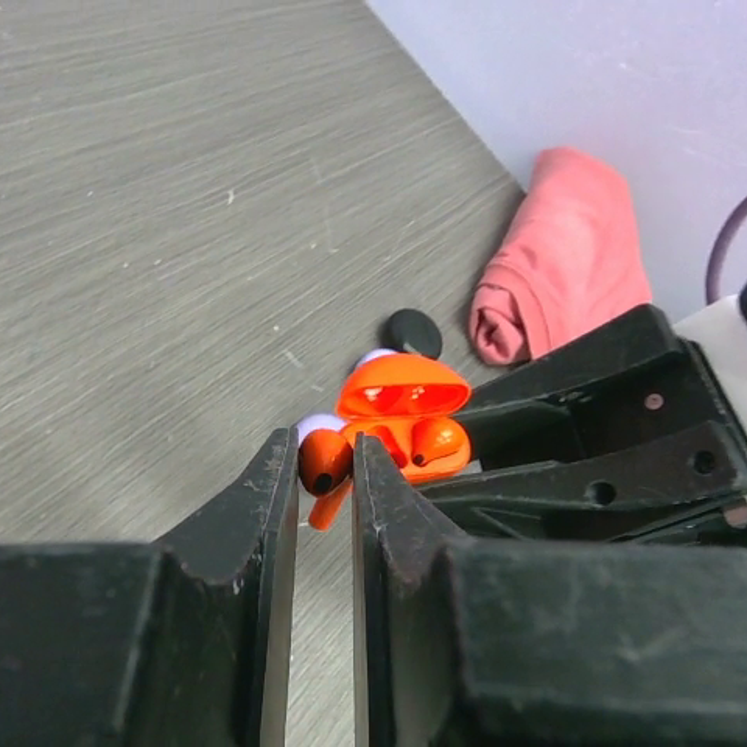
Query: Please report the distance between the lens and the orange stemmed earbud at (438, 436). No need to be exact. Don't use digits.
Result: Twenty centimetres
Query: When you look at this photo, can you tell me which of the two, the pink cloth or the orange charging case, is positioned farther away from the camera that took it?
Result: The pink cloth
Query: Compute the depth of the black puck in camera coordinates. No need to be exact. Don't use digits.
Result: Forty-six centimetres
